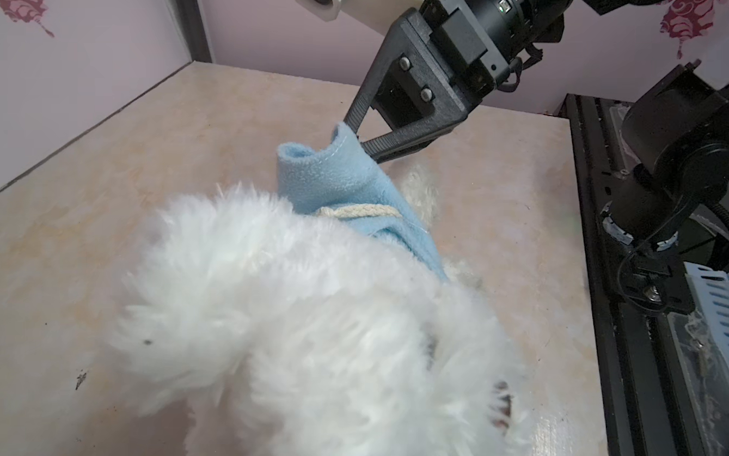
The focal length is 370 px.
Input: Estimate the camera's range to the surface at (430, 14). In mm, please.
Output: The camera is 221 millimeters from the surface at (430, 14).
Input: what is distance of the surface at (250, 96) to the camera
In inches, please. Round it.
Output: It's about 25 inches away.
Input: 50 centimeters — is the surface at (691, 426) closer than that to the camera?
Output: Yes
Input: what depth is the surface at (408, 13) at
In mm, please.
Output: The surface at (408, 13) sits about 220 millimeters away.
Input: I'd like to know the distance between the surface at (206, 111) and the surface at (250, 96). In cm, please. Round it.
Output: It's about 8 centimeters.
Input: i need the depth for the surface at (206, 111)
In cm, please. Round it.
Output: That's 60 centimeters.
